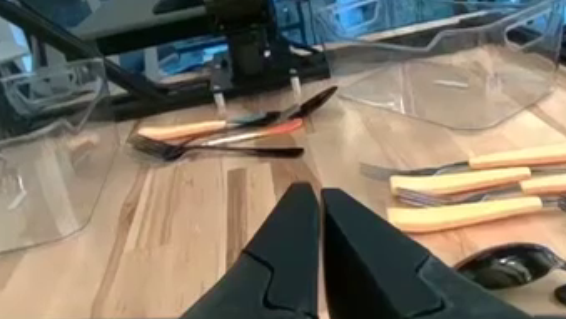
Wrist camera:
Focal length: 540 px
(1) Roughly how far is the orange forks at (518, 171) from the point at (303, 263) in the actual scene?
a) 11.7 cm
b) 40.7 cm
c) 21.8 cm
Solution: b) 40.7 cm
(2) Looking at this photo, what's the depth of the orange forks at (518, 171)?
a) 43.5 cm
b) 89.7 cm
Solution: a) 43.5 cm
(3) distance the point at (121, 174) and the point at (202, 17)
a) 60.1 cm
b) 42.0 cm
Solution: a) 60.1 cm
(4) I need the actual distance from the point at (439, 159) to the point at (246, 55), not the on-screen one.
a) 4.3 cm
b) 17.0 cm
c) 33.8 cm
d) 8.5 cm
Solution: c) 33.8 cm
(5) What is the distance between the point at (221, 161) and the point at (393, 309), measured point to point?
a) 28.8 cm
b) 15.9 cm
c) 52.1 cm
d) 8.8 cm
Solution: c) 52.1 cm
(6) Which is the far one, the point at (202, 17) or the point at (121, 174)?
a) the point at (202, 17)
b) the point at (121, 174)
Solution: a) the point at (202, 17)
